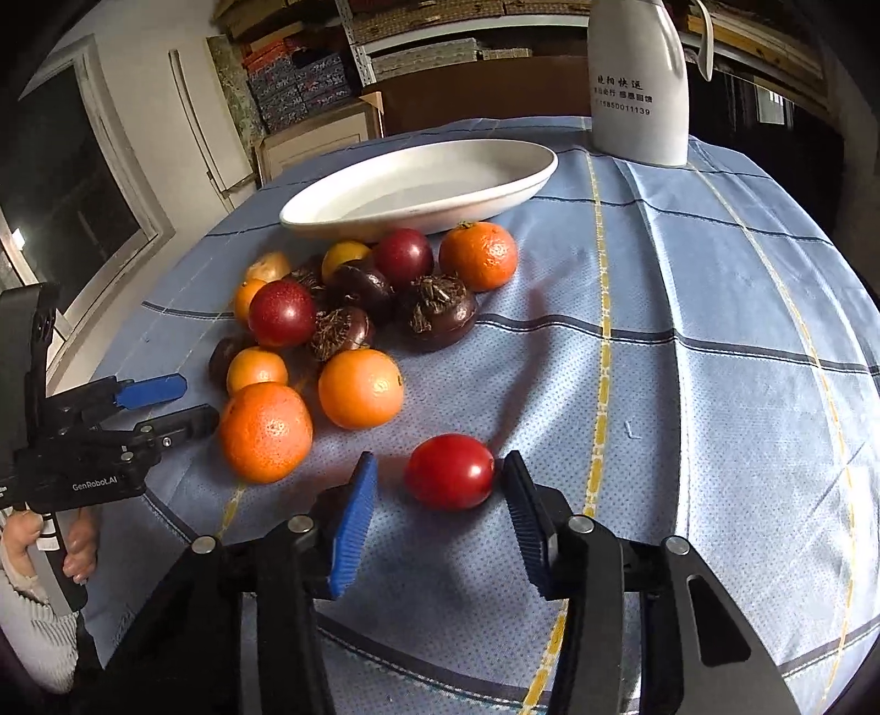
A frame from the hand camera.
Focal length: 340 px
Query: If a cloth were dragged sideways across the view toward the right, which would be the final one it met, the dark fruit at column 438, row 311 or the red fruit at column 282, row 314?
Result: The dark fruit.
Query: To get the red fruit at column 282, row 314 sliding away from the dark fruit at column 438, row 311, which side of it do I hit, left or right, camera view?
Result: Right.
